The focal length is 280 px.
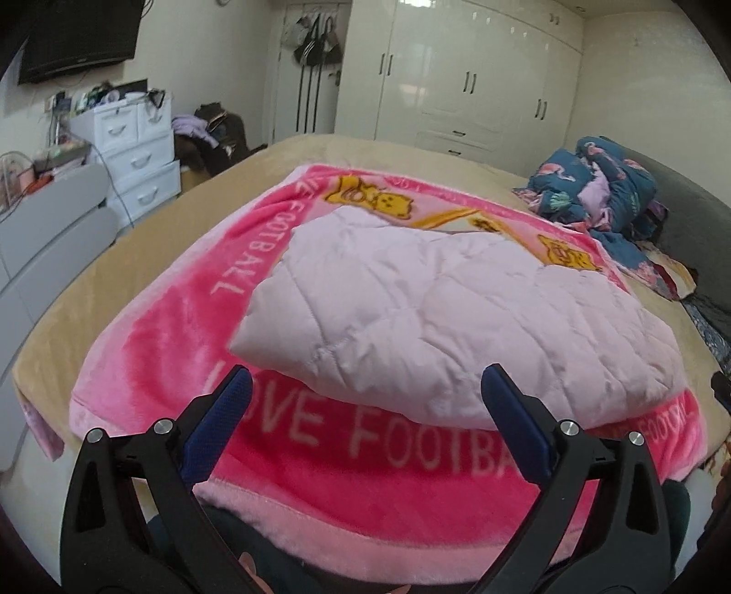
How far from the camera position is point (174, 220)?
49.8cm

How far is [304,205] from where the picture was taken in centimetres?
58.6

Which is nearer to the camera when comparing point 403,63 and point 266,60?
point 403,63

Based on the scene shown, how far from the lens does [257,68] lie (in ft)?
7.408

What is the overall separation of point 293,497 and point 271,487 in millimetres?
19

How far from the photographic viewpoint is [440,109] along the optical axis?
7.315ft

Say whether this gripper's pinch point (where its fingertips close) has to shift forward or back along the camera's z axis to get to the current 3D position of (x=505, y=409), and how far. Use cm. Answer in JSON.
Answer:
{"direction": "back", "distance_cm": 4.3}

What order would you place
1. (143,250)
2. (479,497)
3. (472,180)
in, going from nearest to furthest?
1. (479,497)
2. (143,250)
3. (472,180)

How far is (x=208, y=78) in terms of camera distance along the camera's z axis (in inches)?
61.92

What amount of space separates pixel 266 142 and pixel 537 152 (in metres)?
3.207

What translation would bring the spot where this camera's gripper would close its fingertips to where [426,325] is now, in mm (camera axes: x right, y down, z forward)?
(46, -8, 79)

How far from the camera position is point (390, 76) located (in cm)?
206.5

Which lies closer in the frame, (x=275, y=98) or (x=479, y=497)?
(x=479, y=497)

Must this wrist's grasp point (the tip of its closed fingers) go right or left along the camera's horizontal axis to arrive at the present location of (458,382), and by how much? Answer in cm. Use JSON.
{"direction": "right", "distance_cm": 6.7}

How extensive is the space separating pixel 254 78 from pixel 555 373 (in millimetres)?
3511

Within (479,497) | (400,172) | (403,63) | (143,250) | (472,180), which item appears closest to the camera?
(479,497)

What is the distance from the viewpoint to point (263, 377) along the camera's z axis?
251 mm

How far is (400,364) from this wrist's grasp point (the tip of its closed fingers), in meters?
0.059

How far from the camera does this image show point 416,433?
23.4cm

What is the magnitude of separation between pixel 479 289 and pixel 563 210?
97.9 cm

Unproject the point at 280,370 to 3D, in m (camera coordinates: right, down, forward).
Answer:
(-0.059, 0.055, 0.185)

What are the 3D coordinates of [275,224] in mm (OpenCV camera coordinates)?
(-170, -125, 504)

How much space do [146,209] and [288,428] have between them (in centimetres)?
146.7

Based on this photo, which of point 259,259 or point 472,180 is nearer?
point 259,259

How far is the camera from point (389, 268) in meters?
0.255

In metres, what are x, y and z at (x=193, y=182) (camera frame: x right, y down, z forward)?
(-1.018, -0.639, 1.357)

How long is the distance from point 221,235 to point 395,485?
45.6 centimetres
